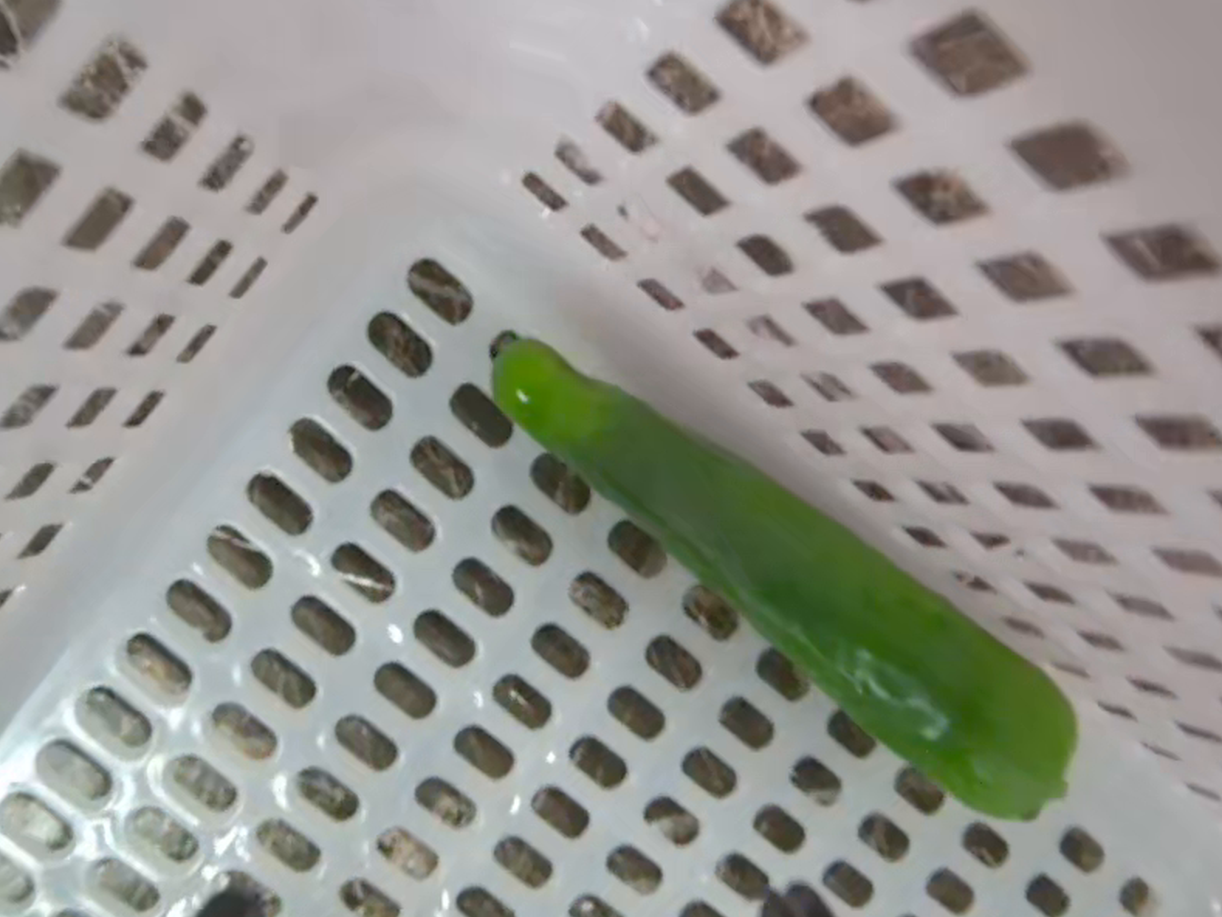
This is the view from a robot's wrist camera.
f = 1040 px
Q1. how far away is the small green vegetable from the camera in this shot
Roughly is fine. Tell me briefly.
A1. Maybe 15 cm.

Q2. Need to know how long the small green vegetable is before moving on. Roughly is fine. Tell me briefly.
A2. 10 cm, roughly.

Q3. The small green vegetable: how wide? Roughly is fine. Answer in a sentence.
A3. I'd put it at 2 cm.

